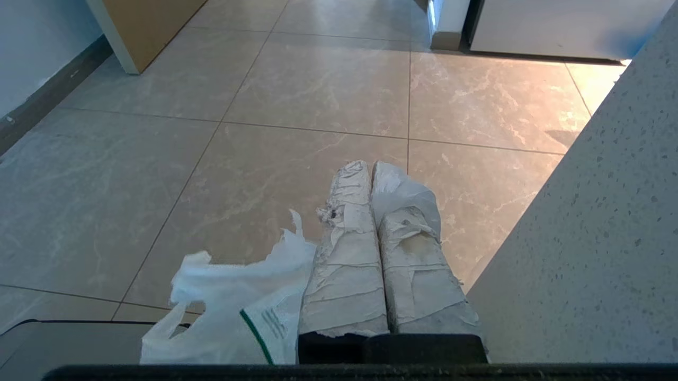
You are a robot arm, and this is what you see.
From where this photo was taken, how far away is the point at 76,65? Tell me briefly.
Roughly 1.28 meters from the viewpoint.
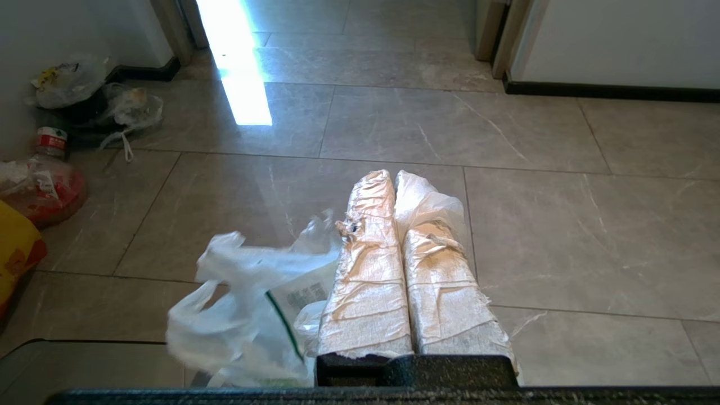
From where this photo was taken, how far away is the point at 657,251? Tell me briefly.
Roughly 0.87 meters from the viewpoint.
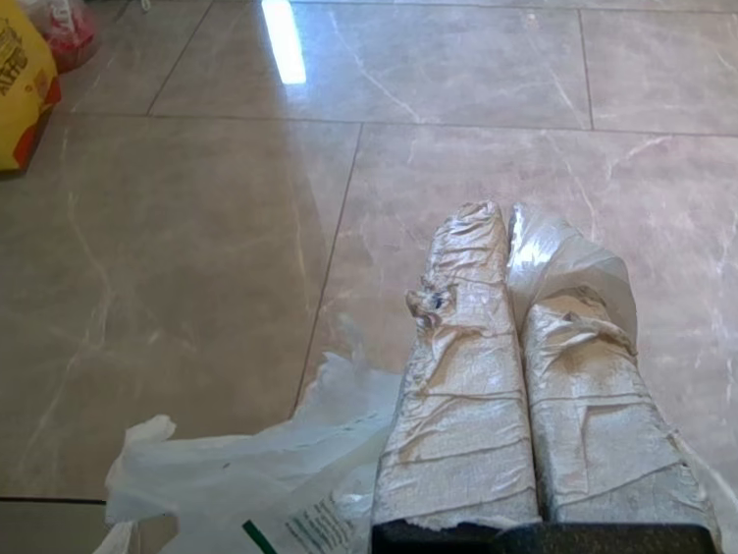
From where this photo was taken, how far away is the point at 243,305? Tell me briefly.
Roughly 0.96 meters from the viewpoint.
